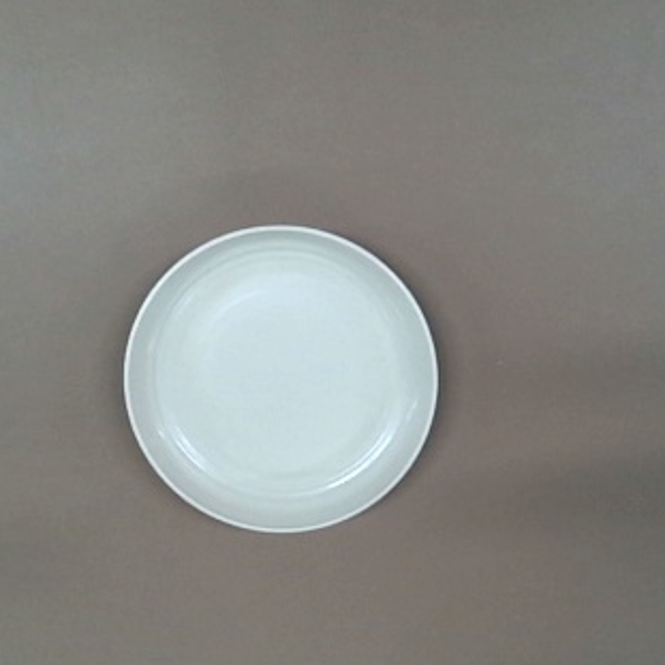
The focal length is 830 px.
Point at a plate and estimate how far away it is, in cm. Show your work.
Pixel: (283, 358)
Edges: (125, 379), (437, 379)
Apparent size = 437 - 125 = 312 px
Real size ~ 19.8 cm
Depth = focal length * real size / apparent size = 830 * 19.8 / 312 = 52.7 cm
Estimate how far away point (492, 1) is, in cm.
49.8
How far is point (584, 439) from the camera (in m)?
0.554
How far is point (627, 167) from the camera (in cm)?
51.7
